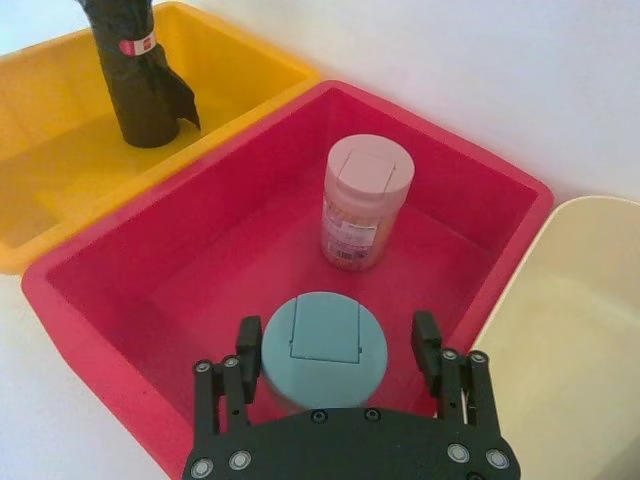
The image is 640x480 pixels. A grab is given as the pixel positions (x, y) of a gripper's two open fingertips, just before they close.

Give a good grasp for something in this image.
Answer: [[307, 185], [418, 212]]

